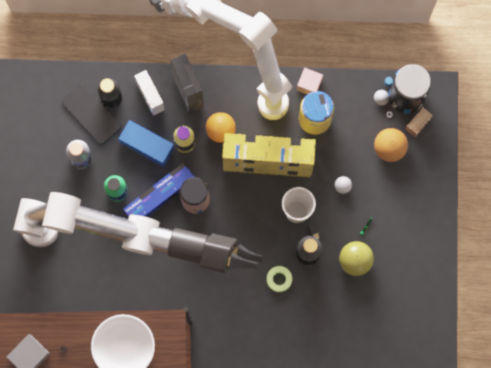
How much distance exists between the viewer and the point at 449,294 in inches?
141.94

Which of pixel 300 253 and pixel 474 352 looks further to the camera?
pixel 474 352

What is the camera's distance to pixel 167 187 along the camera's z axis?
3609 millimetres

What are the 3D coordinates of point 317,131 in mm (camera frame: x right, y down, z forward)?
(170, -124, 3637)

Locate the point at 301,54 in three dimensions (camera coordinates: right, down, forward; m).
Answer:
(0.161, -0.375, 4.453)

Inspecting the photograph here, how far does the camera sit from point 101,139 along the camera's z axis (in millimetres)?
3662

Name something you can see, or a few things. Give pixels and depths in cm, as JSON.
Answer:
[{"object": "bottle", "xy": [308, 251], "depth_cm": 347.4}, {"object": "jar", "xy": [410, 89], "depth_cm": 354.3}]

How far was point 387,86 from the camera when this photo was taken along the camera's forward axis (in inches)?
145.47

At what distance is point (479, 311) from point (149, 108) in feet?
4.01

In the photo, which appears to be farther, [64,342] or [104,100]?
[104,100]

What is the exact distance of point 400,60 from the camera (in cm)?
445.0

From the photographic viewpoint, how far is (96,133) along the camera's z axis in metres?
3.67

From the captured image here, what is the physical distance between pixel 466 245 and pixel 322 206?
845 mm

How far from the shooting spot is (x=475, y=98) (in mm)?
4430

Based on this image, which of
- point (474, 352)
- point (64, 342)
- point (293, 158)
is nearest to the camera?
point (64, 342)

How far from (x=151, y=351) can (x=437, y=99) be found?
3.200ft

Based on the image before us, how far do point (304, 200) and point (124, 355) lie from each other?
2.037ft

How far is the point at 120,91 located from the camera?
361.7cm
